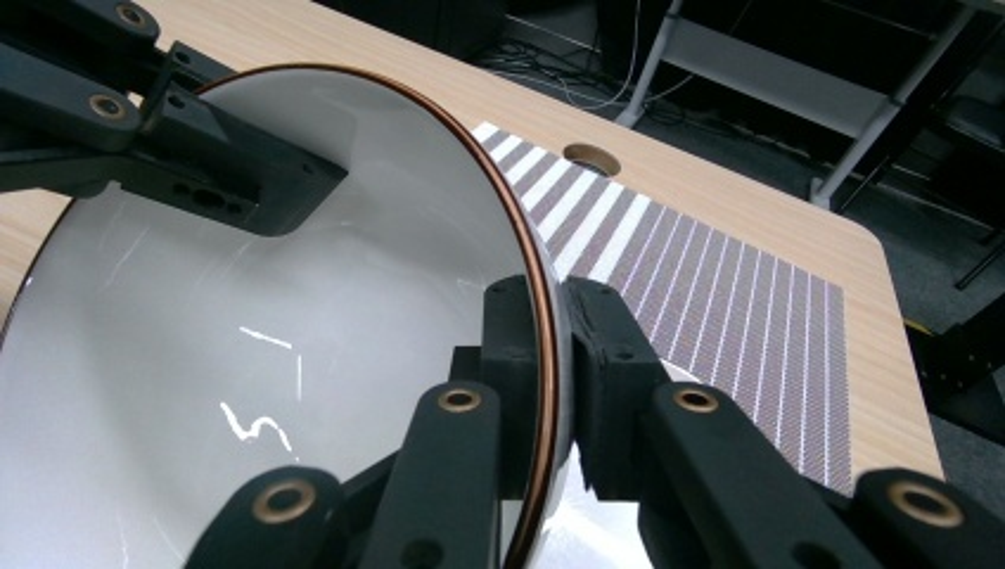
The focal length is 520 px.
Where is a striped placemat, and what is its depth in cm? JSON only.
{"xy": [740, 316], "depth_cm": 32.3}
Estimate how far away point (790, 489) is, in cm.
5.0
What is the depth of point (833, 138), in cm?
195.6
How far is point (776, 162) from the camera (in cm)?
200.3
